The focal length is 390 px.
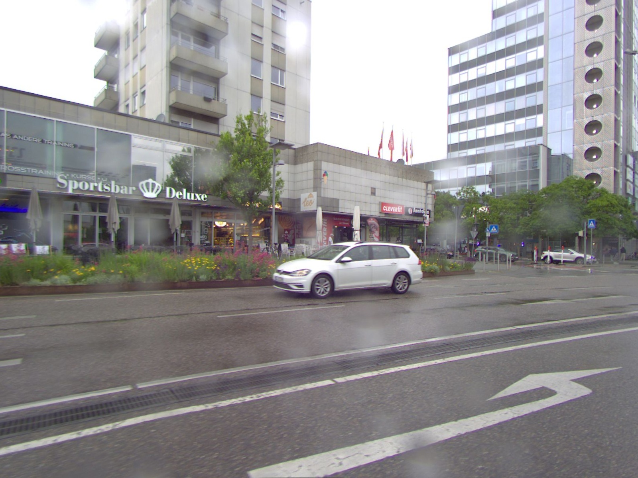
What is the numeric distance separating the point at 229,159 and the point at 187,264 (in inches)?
430

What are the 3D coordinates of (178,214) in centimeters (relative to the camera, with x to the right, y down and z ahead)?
(-723, -123, 1989)

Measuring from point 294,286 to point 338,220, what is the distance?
19383 mm

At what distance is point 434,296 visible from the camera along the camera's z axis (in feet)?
33.0

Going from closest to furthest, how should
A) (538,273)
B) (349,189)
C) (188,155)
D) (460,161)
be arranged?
(538,273)
(188,155)
(349,189)
(460,161)

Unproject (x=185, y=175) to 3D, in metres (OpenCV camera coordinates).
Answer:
(-9.64, -4.39, 27.91)

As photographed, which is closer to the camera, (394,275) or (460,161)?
(394,275)

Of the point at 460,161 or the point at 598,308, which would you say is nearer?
the point at 598,308

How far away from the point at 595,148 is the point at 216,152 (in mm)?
57817

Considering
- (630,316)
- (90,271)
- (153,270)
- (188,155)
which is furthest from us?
(188,155)

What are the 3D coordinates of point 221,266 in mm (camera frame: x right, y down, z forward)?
(-3104, 847, 12295)

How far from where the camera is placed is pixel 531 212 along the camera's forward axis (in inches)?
2110

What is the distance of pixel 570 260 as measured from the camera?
1225 inches

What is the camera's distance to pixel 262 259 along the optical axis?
1286 centimetres

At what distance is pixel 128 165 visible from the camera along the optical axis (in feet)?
71.1

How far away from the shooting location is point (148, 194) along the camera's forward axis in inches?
850

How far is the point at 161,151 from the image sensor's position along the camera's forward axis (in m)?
22.9

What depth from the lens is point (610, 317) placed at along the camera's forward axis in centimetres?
794

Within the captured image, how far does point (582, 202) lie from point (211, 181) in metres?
47.9

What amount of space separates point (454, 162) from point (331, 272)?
2579 inches

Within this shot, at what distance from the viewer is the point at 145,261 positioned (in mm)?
11666

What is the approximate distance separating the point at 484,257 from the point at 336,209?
12.6m

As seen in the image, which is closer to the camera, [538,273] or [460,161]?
[538,273]
